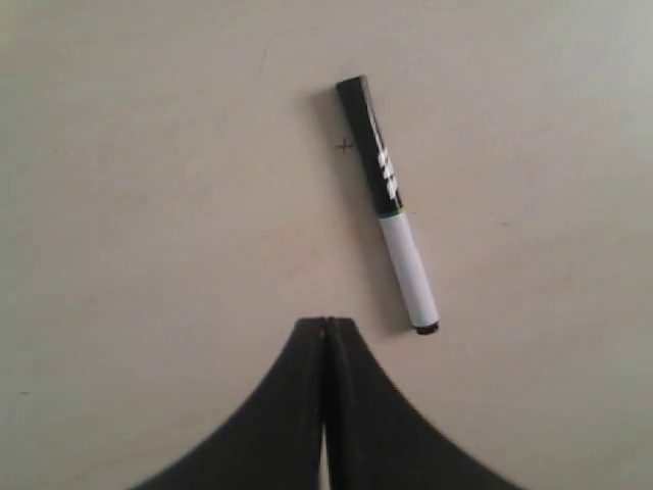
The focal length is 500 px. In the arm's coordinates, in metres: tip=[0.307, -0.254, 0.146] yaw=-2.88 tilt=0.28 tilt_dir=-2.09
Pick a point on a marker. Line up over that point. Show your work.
Marker: pixel (388, 202)
Where the gripper would land: (267, 233)
Gap right in the picture ≈ 0.066 m
Gap up in the picture ≈ 0.017 m
Picture right, in the arm's axes = (cos(yaw), sin(yaw)) = (cos(-2.88), sin(-2.88)) = (-0.966, -0.259)
Picture up, in the arm's axes = (-sin(yaw), cos(yaw)) = (0.259, -0.966)
Move = gap right * picture right + gap up * picture up = 0.066 * (-0.966, -0.259) + 0.017 * (0.259, -0.966) = (-0.059, -0.034) m
New position = tip + move = (0.307, -0.254) + (-0.059, -0.034) = (0.248, -0.288) m
Length of the move = sqrt((-0.059)^2 + (-0.034)^2) = 0.068 m
Lined up already (within 0.02 m)? 0.068 >= 0.02, so no
